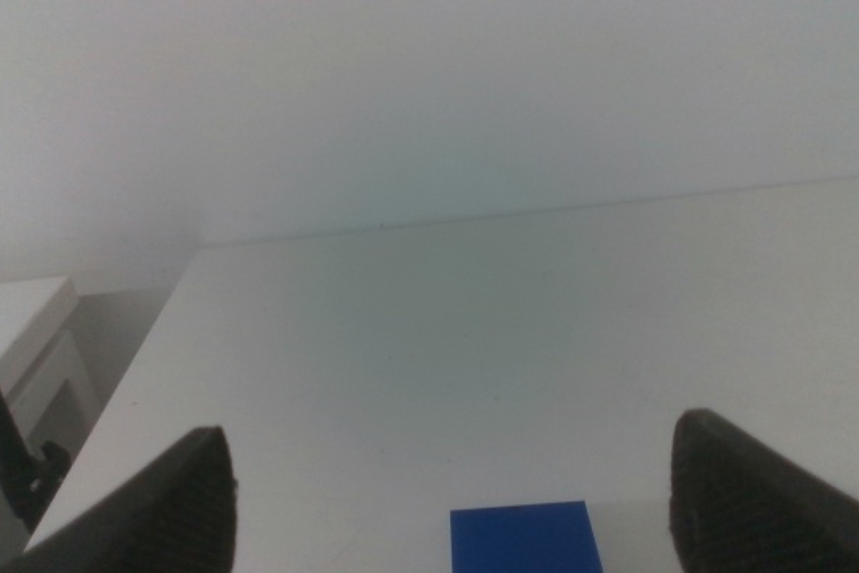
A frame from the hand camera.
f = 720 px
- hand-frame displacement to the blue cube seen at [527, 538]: right by 29 millimeters; down by 103 millimeters; forward by 107 millimeters
